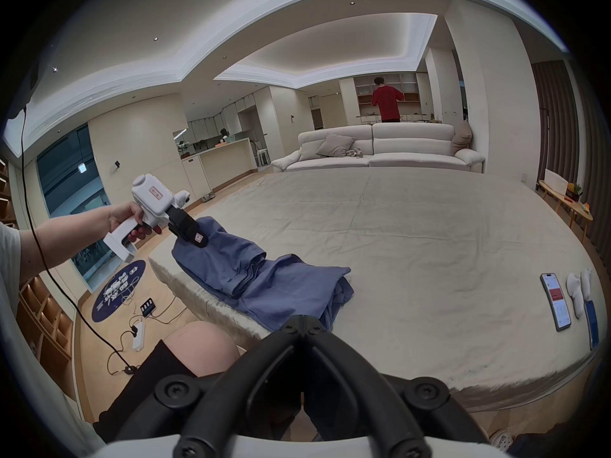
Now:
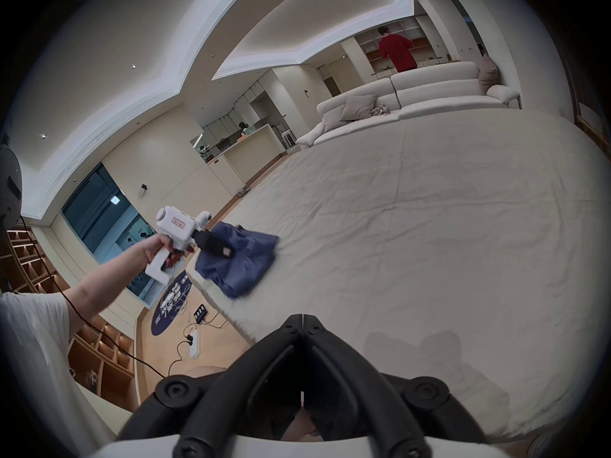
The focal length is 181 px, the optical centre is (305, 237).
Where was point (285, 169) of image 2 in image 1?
[259, 186]
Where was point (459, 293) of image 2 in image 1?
[386, 288]
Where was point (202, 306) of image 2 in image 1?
[150, 300]
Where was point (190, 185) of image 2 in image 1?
[160, 176]
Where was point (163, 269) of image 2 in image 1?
moved
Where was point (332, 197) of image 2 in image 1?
[301, 217]
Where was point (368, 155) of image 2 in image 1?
[335, 191]
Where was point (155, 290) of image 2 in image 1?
[99, 276]
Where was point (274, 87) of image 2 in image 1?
[265, 104]
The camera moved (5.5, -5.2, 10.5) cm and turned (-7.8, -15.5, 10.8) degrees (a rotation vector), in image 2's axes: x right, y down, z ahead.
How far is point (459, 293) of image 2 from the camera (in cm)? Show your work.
In image 1: (386, 288)
Lens distortion: too large to triangulate
Estimated depth ≈ 16.6 cm
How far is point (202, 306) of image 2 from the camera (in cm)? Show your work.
In image 1: (150, 300)
Lens distortion: too large to triangulate
Estimated depth ≈ 130.3 cm
